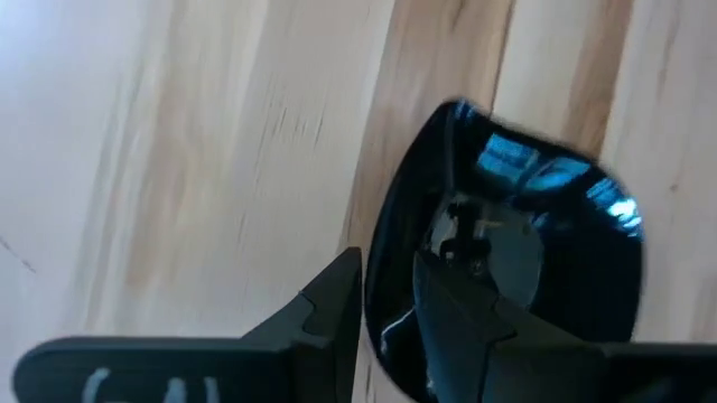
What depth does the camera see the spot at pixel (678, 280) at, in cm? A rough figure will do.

14 cm

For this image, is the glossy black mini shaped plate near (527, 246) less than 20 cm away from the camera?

yes

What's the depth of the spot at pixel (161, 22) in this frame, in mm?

125 mm

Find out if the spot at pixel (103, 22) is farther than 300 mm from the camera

no

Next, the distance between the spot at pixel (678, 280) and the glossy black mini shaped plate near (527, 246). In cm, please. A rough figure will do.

7 cm

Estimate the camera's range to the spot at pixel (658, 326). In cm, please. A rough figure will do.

13 cm

